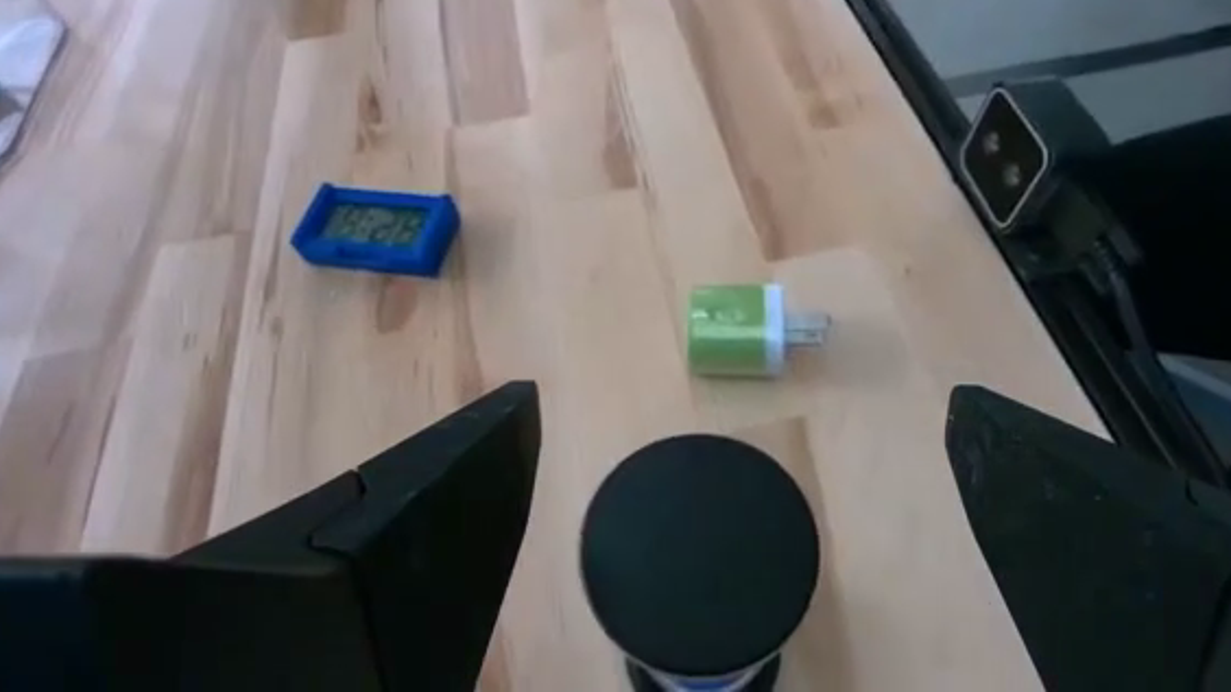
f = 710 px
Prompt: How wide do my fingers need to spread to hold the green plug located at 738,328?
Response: around 3.3cm

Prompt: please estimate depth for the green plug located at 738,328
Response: around 24.6cm

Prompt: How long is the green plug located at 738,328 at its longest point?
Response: around 5.2cm

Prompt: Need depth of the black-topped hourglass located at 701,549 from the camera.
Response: around 13.4cm

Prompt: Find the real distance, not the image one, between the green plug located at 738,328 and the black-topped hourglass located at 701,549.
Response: around 11.9cm

